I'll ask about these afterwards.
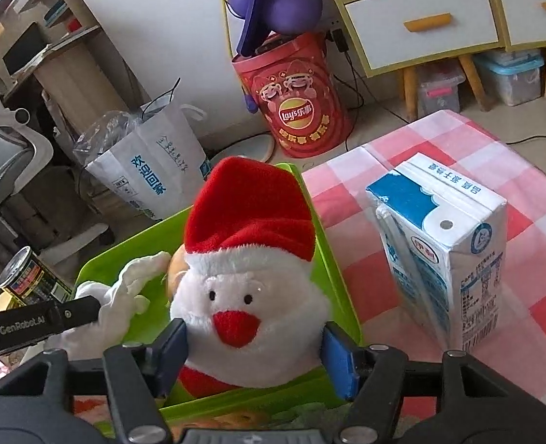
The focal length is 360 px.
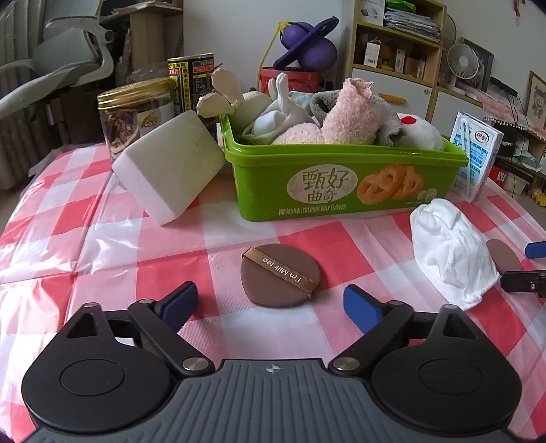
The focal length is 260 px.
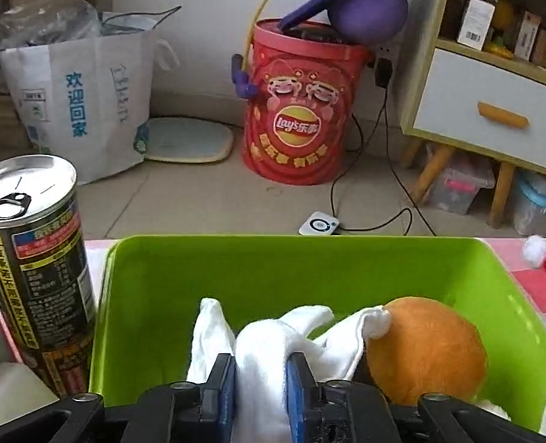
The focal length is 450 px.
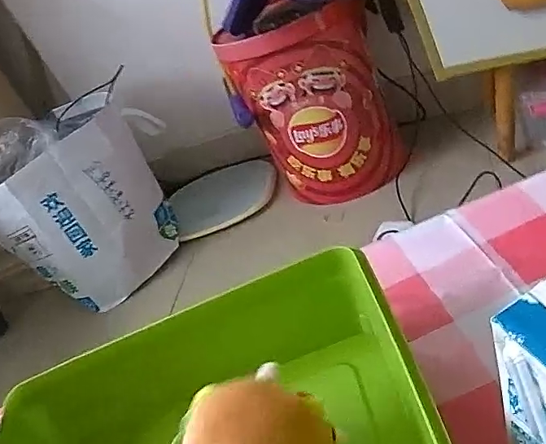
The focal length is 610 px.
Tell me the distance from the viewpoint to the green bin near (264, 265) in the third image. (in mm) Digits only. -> 267
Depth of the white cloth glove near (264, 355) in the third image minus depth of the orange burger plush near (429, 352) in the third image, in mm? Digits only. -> -57
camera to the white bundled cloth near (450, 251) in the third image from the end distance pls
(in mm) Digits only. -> 144
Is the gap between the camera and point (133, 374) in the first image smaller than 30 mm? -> No
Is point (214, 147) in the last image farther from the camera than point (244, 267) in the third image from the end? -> Yes
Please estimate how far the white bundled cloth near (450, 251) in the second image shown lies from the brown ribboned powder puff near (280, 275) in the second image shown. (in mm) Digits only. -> 118
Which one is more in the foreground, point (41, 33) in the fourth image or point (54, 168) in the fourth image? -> point (54, 168) in the fourth image
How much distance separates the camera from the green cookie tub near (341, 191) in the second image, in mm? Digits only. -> 202
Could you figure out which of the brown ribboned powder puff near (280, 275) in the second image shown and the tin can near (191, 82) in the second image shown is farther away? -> tin can
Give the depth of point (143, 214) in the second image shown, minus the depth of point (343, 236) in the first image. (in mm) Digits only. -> -101
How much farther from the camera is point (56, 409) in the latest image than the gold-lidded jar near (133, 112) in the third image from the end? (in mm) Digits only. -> 179
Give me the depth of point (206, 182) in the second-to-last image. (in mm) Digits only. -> 1016
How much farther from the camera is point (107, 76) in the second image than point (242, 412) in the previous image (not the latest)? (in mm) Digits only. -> 618
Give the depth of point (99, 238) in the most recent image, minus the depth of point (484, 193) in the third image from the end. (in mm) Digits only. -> 816
